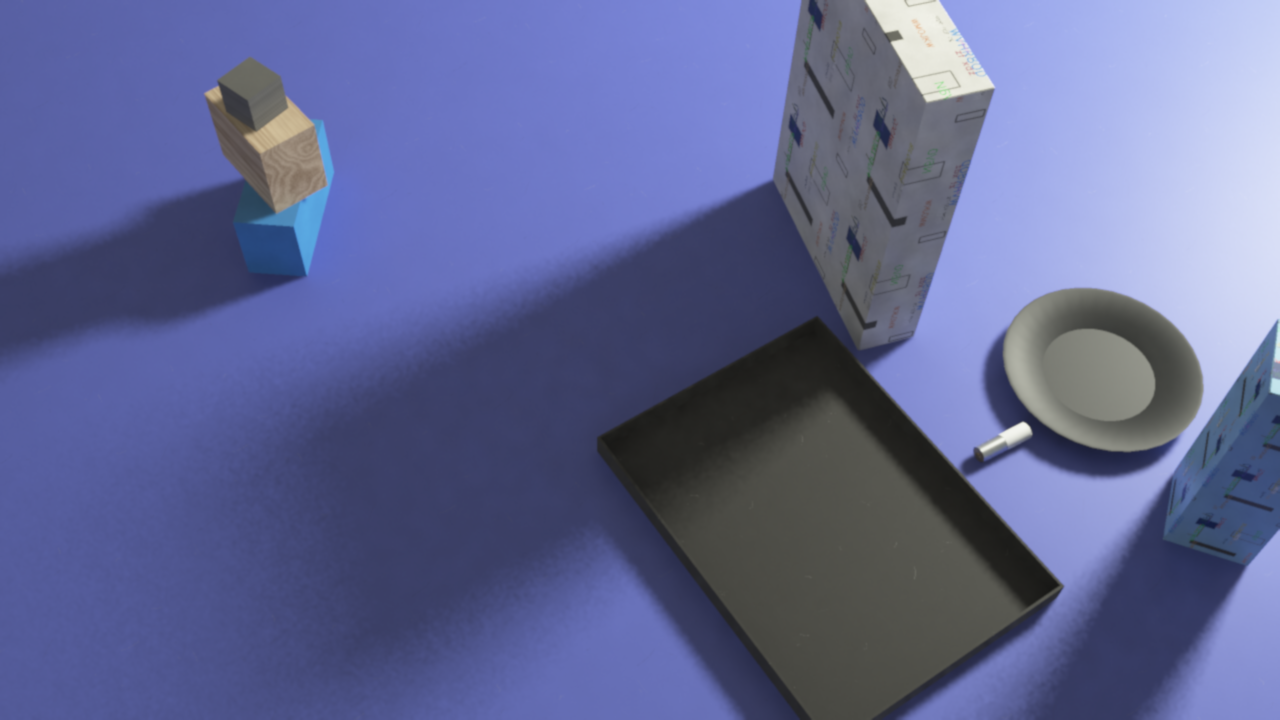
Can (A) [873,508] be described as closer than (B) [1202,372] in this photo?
Yes

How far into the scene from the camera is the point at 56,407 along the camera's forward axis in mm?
1152

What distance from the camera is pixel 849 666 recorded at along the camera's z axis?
3.412 ft

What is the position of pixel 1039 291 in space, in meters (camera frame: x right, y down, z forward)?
(0.358, -0.061, 1.253)

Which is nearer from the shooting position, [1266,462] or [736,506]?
[1266,462]

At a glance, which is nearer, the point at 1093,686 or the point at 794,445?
the point at 1093,686

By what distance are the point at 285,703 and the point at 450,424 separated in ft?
0.857

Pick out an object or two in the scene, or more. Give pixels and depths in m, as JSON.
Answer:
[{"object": "plate", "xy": [1103, 369], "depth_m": 1.201}, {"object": "block", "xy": [272, 153], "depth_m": 1.137}]

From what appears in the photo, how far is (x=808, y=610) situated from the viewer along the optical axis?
1065 mm

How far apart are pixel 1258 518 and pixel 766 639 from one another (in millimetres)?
380

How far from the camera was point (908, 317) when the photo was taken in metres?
1.190

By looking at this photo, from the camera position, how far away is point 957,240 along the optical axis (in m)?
1.284

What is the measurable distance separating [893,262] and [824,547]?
0.233 metres

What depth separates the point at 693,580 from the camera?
108.0 cm

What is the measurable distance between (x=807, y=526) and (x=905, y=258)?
227 mm

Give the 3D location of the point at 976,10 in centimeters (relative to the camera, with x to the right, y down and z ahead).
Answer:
(35.3, -36.7, 146.5)

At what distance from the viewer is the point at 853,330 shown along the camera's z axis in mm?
1207

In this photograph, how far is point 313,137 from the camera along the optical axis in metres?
1.157
